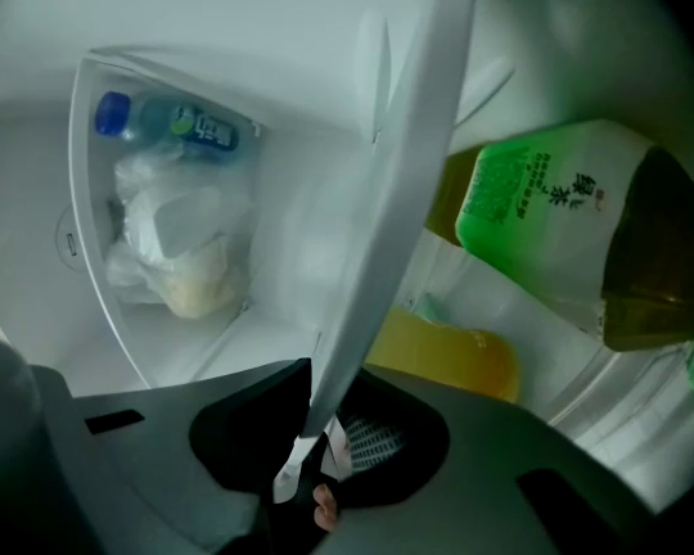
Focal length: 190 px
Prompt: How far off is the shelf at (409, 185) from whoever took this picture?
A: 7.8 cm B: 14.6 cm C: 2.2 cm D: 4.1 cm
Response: D

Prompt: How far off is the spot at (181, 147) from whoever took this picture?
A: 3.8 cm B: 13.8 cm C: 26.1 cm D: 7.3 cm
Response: B

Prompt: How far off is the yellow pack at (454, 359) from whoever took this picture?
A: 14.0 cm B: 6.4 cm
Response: A

